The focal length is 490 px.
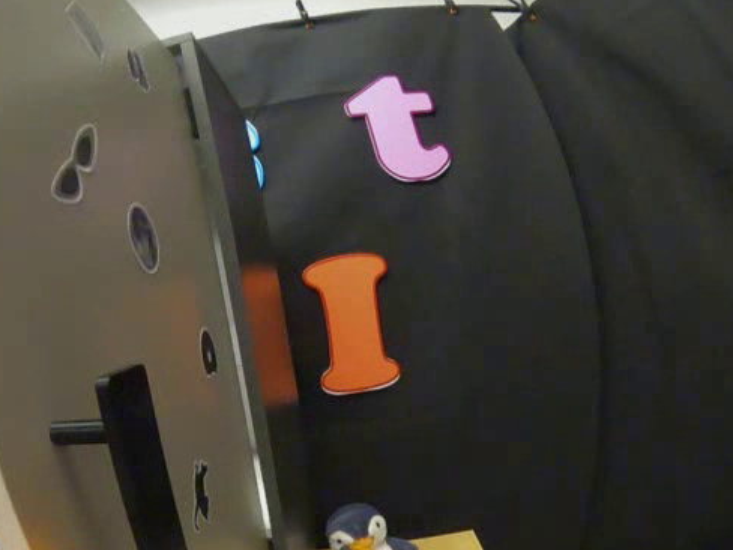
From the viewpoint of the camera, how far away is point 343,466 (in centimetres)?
88.8

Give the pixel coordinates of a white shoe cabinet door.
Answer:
(53, 289)

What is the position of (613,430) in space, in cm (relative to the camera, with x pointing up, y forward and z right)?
(-33.2, 91.3, 55.6)

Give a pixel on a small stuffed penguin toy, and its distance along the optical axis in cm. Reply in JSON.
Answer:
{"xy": [364, 529], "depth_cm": 61.0}

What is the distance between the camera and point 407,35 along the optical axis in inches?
39.60

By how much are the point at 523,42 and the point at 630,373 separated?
0.86 meters

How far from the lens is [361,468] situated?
0.89m

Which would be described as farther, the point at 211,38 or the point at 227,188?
the point at 211,38

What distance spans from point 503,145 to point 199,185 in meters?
0.75

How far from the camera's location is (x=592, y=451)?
906 millimetres

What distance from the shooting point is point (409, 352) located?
3.018 feet

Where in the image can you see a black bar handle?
(150, 514)

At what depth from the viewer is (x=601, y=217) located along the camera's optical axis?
962 mm

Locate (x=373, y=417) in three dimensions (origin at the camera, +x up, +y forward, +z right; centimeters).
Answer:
(-30.3, 90.2, 2.2)

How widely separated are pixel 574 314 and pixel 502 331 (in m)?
0.17

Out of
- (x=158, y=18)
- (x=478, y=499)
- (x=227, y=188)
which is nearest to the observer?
(x=227, y=188)

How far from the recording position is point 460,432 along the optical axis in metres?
0.91

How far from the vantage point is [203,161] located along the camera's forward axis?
434mm

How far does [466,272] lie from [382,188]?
0.790 ft

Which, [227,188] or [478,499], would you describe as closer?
[227,188]
